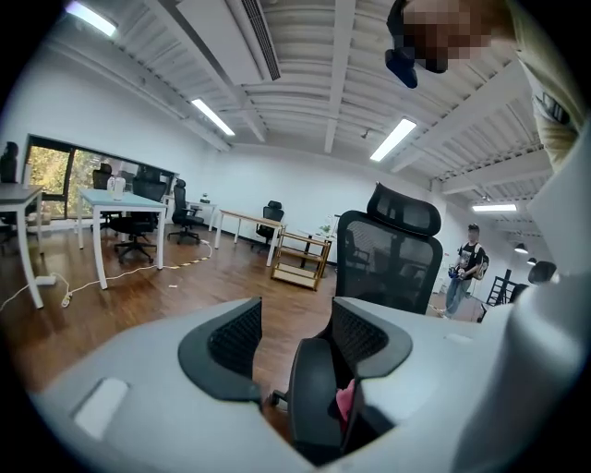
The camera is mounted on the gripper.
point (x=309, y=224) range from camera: 3.4 metres
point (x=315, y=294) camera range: 1.8 metres
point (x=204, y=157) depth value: 3.5 metres
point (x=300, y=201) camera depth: 3.3 metres
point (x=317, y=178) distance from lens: 3.2 metres
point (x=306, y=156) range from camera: 3.2 metres
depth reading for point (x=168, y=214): 2.9 metres
